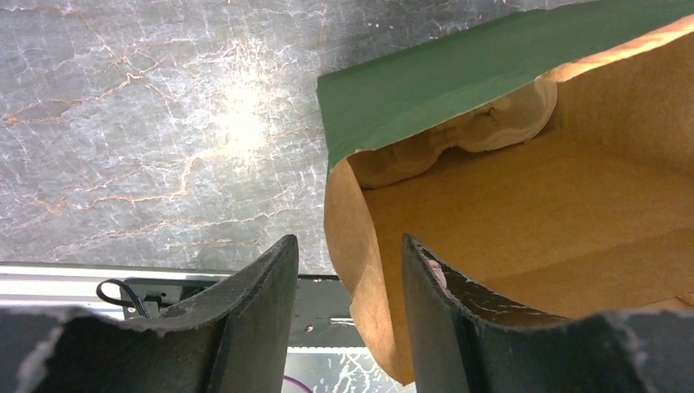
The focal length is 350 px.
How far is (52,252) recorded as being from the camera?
1.315ft

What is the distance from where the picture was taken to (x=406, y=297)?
0.128 meters

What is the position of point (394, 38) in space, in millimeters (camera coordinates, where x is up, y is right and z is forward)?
(155, 40, 344)

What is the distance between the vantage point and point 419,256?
0.376 ft

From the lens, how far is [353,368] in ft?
1.712

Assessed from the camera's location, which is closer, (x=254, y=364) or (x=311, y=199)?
(x=254, y=364)

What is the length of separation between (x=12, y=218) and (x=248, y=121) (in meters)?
0.280

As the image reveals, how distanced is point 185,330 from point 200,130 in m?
0.348

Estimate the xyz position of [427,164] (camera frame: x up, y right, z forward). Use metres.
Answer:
(0.032, 0.072, 0.340)

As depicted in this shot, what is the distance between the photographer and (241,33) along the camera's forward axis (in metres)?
0.329

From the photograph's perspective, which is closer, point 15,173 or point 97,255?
point 15,173

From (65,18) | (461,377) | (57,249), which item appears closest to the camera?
(461,377)

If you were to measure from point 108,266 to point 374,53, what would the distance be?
1.275 ft

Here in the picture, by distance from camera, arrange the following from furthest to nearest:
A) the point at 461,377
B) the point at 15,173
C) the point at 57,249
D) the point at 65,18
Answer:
1. the point at 57,249
2. the point at 15,173
3. the point at 65,18
4. the point at 461,377

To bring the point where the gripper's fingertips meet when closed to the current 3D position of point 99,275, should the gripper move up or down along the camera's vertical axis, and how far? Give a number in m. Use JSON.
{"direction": "down", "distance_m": 0.074}

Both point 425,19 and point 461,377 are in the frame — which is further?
point 425,19

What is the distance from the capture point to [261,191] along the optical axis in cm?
39.5

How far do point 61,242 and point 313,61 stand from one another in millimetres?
348

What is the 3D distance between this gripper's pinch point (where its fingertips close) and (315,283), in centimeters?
32.0

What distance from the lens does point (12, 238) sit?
0.389 m

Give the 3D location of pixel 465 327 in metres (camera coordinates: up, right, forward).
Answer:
(-0.023, 0.020, 0.063)

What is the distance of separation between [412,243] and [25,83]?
0.401 metres

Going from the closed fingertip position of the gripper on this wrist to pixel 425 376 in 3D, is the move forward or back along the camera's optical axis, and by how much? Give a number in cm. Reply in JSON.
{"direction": "back", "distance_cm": 5.3}

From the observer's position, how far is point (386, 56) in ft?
1.134

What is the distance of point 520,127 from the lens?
0.308 metres

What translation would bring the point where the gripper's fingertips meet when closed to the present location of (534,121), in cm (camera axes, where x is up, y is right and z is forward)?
(8.4, 15.8, 15.4)

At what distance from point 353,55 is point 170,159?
8.58 inches
